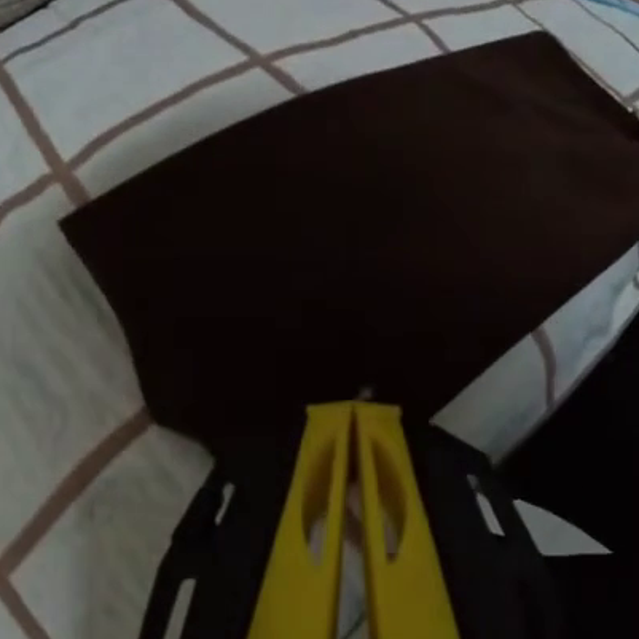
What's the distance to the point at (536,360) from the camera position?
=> The point at (536,360) sits about 35.3 cm away.
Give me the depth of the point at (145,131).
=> I'd say 37.7 cm.
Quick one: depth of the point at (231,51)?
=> Roughly 43.2 cm from the viewpoint.
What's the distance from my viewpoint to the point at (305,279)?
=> Close to 32.0 cm.
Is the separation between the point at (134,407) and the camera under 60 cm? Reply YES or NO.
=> YES
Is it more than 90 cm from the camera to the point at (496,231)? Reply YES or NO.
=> NO
